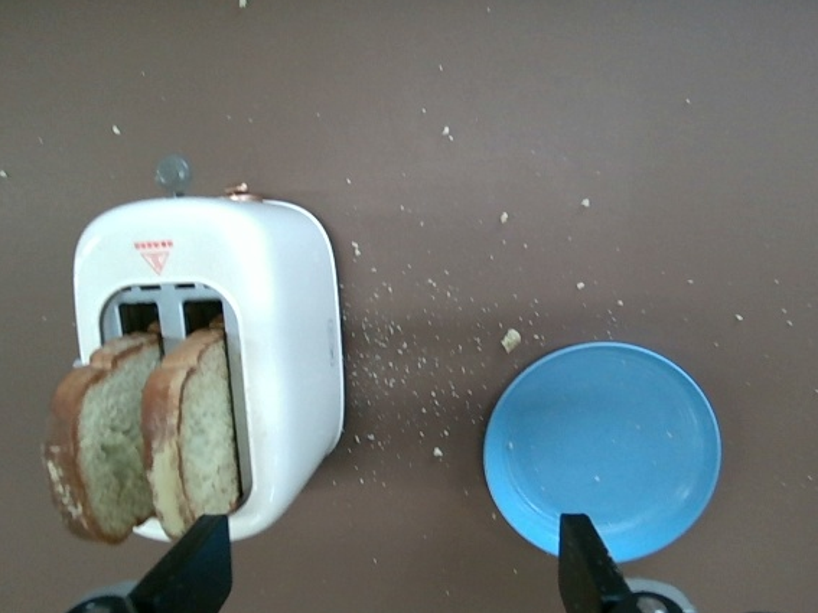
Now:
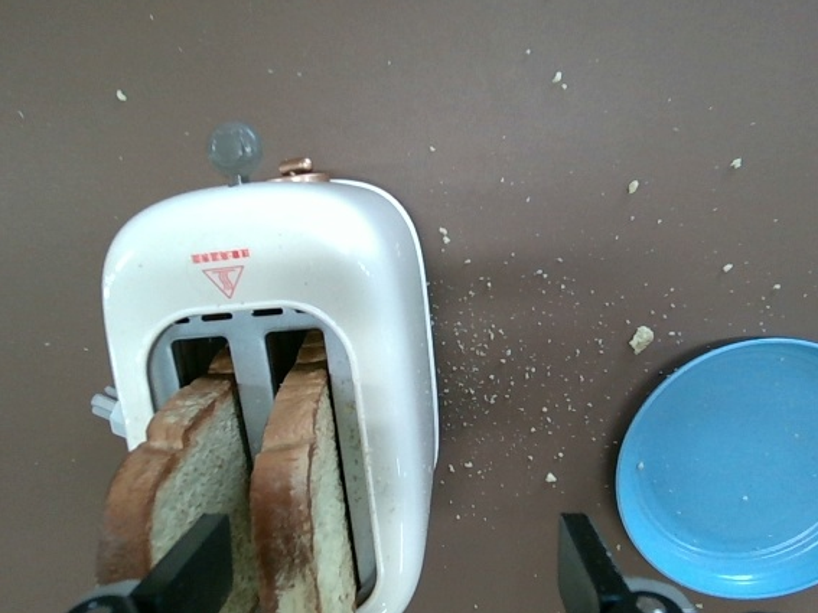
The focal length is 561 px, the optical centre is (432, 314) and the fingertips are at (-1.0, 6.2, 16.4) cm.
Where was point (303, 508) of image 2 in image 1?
[175, 401]
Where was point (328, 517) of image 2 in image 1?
[212, 430]
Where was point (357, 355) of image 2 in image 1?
[243, 319]
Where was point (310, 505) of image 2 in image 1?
[182, 402]
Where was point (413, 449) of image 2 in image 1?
[291, 397]
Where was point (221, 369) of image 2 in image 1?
[155, 328]
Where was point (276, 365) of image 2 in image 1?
[192, 325]
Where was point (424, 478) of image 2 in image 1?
[314, 430]
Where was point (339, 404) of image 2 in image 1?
[232, 356]
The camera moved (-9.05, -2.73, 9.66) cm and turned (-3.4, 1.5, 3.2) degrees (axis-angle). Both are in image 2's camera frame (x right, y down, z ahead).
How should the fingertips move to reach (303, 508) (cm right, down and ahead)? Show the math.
Same point in image 1: (175, 401)
Lens distortion: small
Without the rotation = (175, 401) rotated by (3.4, -1.5, -3.2) degrees = (164, 383)
Parallax in x = 164 - 303 = -139 px
Pixels from centre = 164 - 432 = -268 px
Depth = (focal length * move right - pixels from centre * move ahead) / parallax = (561 * (-9.05) - (-268) * 9.66) / (-139) = (-5077.05 - (-2588.88)) / (-139) = -2488.17 / (-139) = 17.9 cm
Right of the camera = (x - centre x) * depth / focal length = (303 - 432) * 17.9 / 561 = -4.1 cm
Down from the camera = (y - centre y) * depth / focal length = (508 - 314) * 17.9 / 561 = 6.2 cm
Offset = (right, down, depth) - fingertips = (-4.1, 6.2, 17.9) - (-1.0, 6.2, 16.4) = (-3.1, 0.0, 1.5) cm
Between the fingers? maybe
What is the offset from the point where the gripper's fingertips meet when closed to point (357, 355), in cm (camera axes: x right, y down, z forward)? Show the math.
Same point in image 1: (243, 319)
Lens distortion: small
Without the rotation = (243, 319) rotated by (3.4, -1.5, -3.2) degrees = (226, 297)
Parallax in x = 226 - 357 = -131 px
Pixels from centre = 226 - 432 = -206 px
Depth = (focal length * move right - pixels from centre * move ahead) / parallax = (561 * (-9.05) - (-206) * 9.66) / (-131) = (-5077.05 - (-1989.96)) / (-131) = -3087.09 / (-131) = 23.6 cm
Right of the camera = (x - centre x) * depth / focal length = (357 - 432) * 23.6 / 561 = -3.2 cm
Down from the camera = (y - centre y) * depth / focal length = (355 - 314) * 23.6 / 561 = 1.7 cm
Offset = (right, down, depth) - fingertips = (-3.2, 1.7, 23.6) - (-1.0, 6.2, 16.4) = (-2.2, -4.5, 7.2) cm
Between the fingers? no
